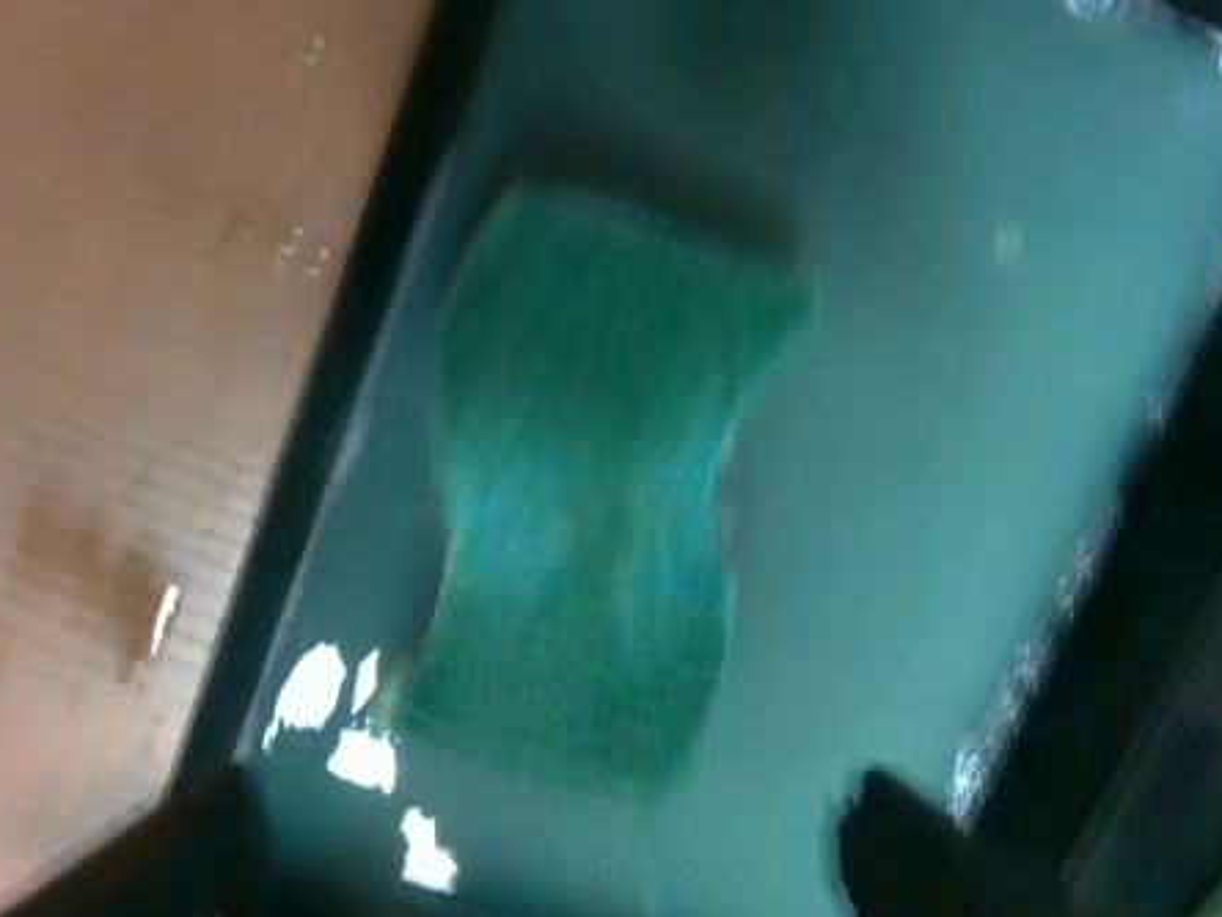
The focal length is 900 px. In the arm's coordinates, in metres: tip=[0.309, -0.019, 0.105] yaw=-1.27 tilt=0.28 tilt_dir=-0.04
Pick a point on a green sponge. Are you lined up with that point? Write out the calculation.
Green sponge: at (587, 497)
Spot straight below the gripper: (503, 574)
Error right in the picture ≈ 0.018 m
Error up in the picture ≈ 0.017 m
Picture right, in the arm's axes = (cos(yaw), sin(yaw)) = (cos(-1.27), sin(-1.27)) = (0.296, -0.955)
Picture up, in the arm's axes = (-sin(yaw), cos(yaw)) = (0.955, 0.296)
Move = error right × picture right + error up × picture up = 0.018 × (0.296, -0.955) + 0.017 × (0.955, 0.296) = (0.022, -0.012) m
Goal = tip + move = (0.309, -0.019) + (0.022, -0.012) = (0.331, -0.031) m
Length of the move = √(0.022² + (-0.012)²) = 0.025 m
Lined up (within 0.02 m)? 0.025 ≥ 0.02, so no
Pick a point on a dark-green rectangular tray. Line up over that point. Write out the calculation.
Dark-green rectangular tray: at (986, 331)
Spot straight below the gripper: (503, 574)
Error right in the picture ≈ 0.109 m
Error up in the picture ≈ 0.050 m
Picture right, in the arm's axes = (cos(yaw), sin(yaw)) = (cos(-1.27), sin(-1.27)) = (0.296, -0.955)
Picture up, in the arm's axes = (-sin(yaw), cos(yaw)) = (0.955, 0.296)
Move = error right × picture right + error up × picture up = 0.109 × (0.296, -0.955) + 0.050 × (0.955, 0.296) = (0.080, -0.089) m
Goal = tip + move = (0.309, -0.019) + (0.080, -0.089) = (0.389, -0.108) m
Length of the move = √(0.080² + (-0.089)²) = 0.120 m
Lined up before moving (within 0.02 m)? 0.120 ≥ 0.02, so no
